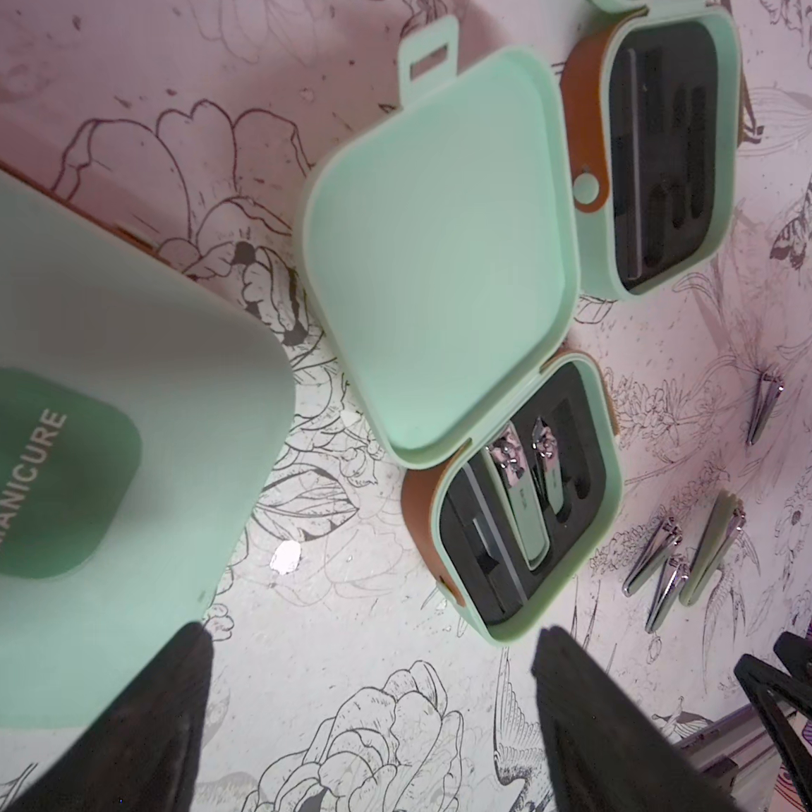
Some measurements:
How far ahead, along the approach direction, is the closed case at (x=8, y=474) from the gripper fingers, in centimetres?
Roughly 1.9 cm.
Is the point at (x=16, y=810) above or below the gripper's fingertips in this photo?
In the photo, the point at (x=16, y=810) is below the gripper's fingertips.
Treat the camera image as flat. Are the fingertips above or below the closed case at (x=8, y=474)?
In the camera image, the fingertips are below the closed case at (x=8, y=474).
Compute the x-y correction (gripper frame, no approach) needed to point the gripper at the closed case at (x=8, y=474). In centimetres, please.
You'd move 7.7 cm to the left and 2.7 cm up.
